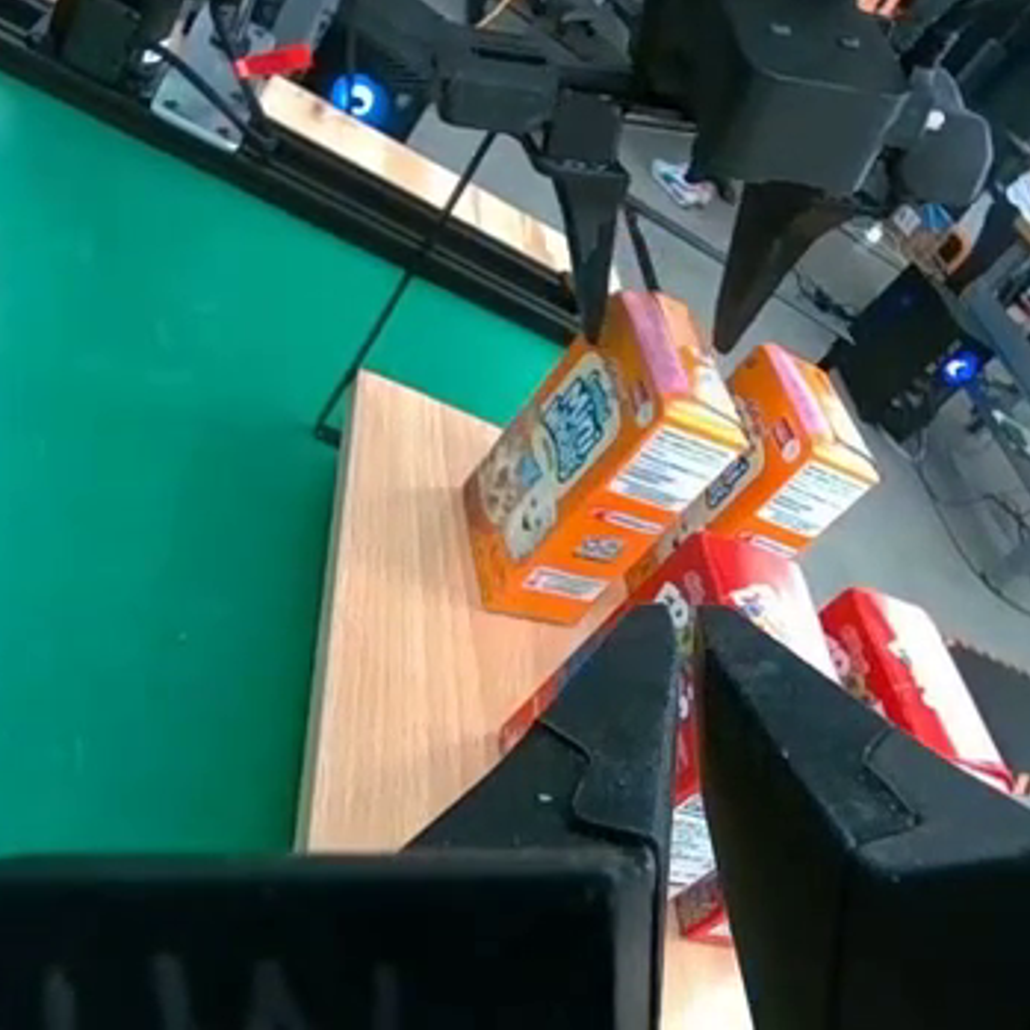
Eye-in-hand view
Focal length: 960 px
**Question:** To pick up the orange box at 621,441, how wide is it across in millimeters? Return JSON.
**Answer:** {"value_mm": 77}

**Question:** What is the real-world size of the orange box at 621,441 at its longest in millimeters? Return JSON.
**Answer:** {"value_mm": 132}

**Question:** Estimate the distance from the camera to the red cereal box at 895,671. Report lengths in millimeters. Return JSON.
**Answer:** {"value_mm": 303}

